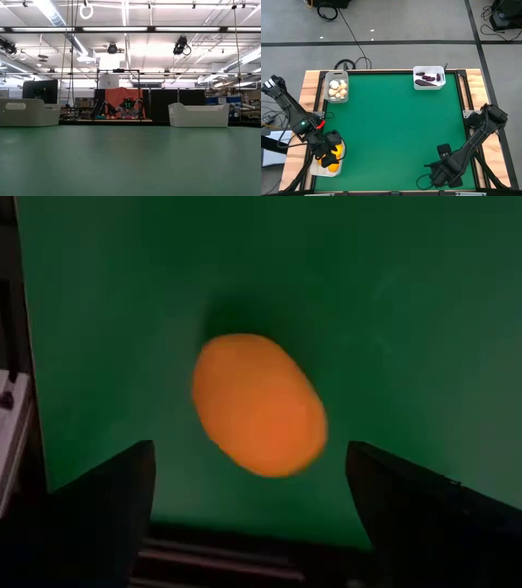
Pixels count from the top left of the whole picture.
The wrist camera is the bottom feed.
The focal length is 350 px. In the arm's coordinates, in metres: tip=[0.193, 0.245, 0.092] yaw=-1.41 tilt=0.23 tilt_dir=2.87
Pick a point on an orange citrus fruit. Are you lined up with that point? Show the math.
Orange citrus fruit: at (258, 403)
Going straight down, the gripper lands at: (257, 383)
Offset right in the picture ≈ 0.001 m
Offset up in the picture ≈ -0.008 m
Picture right, in the arm's axes = (cos(yaw), sin(yaw)) = (cos(-1.41), sin(-1.41)) = (0.160, -0.987)
Picture up, in the arm's axes = (-sin(yaw), cos(yaw)) = (0.987, 0.160)
Move = offset right × picture right + offset up × picture up = 0.001 × (0.160, -0.987) + (-0.008) × (0.987, 0.160) = (-0.008, -0.002) m
Target = tip + move = (0.193, 0.245) + (-0.008, -0.002) = (0.185, 0.243) m
Length of the move = √((-0.008)² + (-0.002)²) = 0.008 m
Lined up (within 0.02 m)? 0.008 < 0.02, so yes
